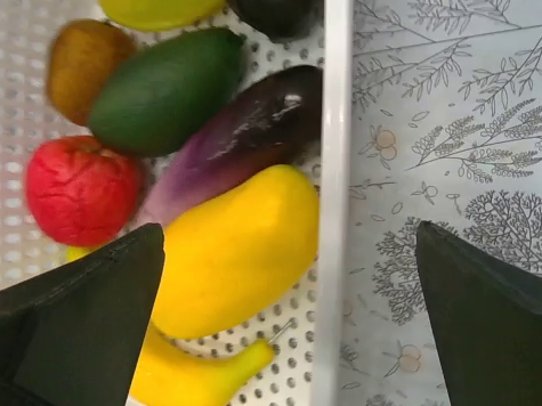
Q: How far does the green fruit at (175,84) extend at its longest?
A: 9.4 centimetres.
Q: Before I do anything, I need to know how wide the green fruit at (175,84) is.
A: 5.1 centimetres.
